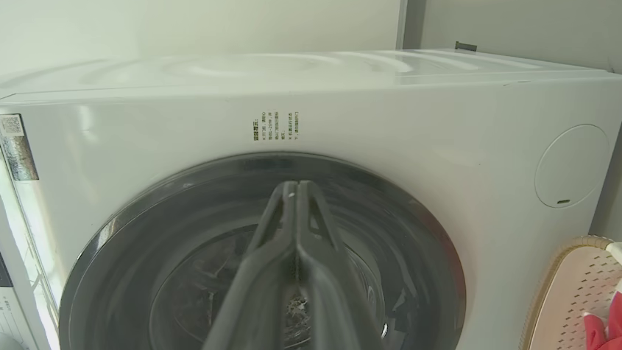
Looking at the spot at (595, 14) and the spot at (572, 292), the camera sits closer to the spot at (572, 292).
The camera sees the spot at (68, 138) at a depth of 35.6 cm.
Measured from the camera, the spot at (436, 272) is 44.5 cm away.
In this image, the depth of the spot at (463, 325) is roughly 49.2 cm.
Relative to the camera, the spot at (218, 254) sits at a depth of 44.8 cm.
